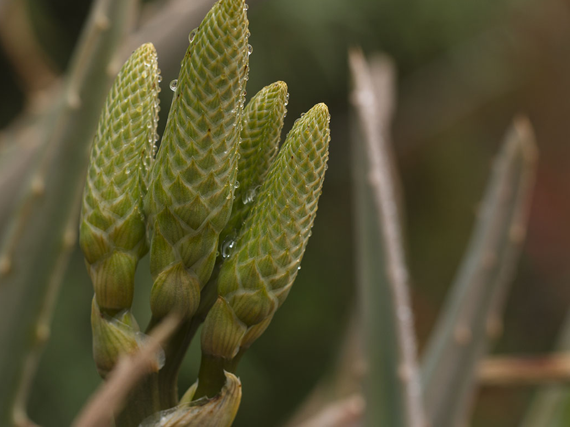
The depth of the surface at (x=167, y=162) is 0.26 m.
The depth of the green plant stem seen at (x=184, y=343) is 0.27 m.
The depth of the surface at (x=229, y=12) is 0.25 m.
The depth of the surface at (x=184, y=211) is 0.26 m.
The depth of the surface at (x=134, y=219) is 0.27 m.
As the crow flies, the surface at (x=167, y=162) to the green plant stem seen at (x=184, y=343) is 0.05 m.
